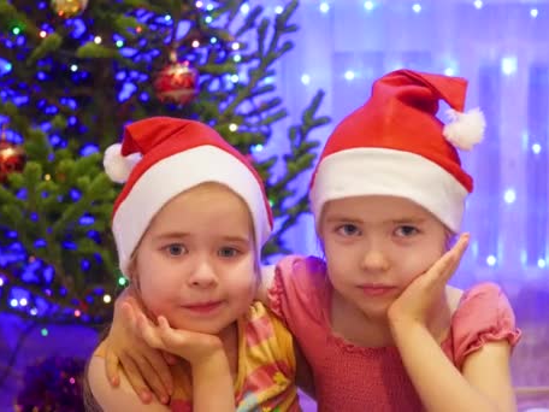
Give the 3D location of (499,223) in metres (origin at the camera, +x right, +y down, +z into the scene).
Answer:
(0.91, 0.07, 3.02)

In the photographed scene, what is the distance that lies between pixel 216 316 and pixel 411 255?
0.36 meters

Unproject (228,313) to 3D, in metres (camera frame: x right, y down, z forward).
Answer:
(-0.08, 0.19, 1.34)

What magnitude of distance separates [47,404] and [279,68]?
1.47 metres

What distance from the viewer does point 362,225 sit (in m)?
1.35

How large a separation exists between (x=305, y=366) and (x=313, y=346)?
0.12m

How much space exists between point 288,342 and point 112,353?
345 millimetres

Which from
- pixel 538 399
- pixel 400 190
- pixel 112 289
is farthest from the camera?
pixel 538 399

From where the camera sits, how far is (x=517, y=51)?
9.49ft

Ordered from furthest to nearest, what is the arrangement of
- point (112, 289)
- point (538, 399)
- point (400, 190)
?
point (538, 399) → point (112, 289) → point (400, 190)

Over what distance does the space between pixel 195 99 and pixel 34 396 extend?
3.41 feet

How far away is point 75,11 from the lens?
206cm

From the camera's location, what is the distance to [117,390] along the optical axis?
135 centimetres

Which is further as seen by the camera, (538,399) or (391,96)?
(538,399)

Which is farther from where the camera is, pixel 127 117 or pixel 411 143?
pixel 127 117

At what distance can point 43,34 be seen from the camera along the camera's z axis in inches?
84.9

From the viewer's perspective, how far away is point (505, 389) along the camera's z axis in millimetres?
1298

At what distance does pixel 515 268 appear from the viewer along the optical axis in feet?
9.95

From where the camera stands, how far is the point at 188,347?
130 cm

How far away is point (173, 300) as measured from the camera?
1.31 m

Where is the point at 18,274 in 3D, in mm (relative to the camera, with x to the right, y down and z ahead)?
(-766, 204, 2282)

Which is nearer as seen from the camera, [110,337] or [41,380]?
[110,337]

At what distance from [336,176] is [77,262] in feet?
3.73
